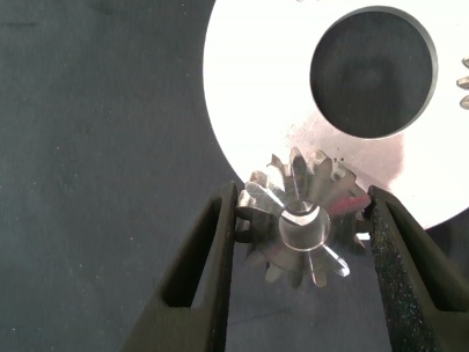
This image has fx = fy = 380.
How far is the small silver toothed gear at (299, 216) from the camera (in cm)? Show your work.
Physical size: about 3.4 cm
Endpoints: (238, 208), (355, 225)
Size in pixels = sqrt((355 - 238)^2 + (225 - 208)^2) = 118 px
Distance from the camera = focal length * physical size / size in pixels = 380 * 3.4 / 118 = 10.9 cm
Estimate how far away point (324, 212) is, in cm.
10.8
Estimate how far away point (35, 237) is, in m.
0.181
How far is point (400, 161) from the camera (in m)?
0.157
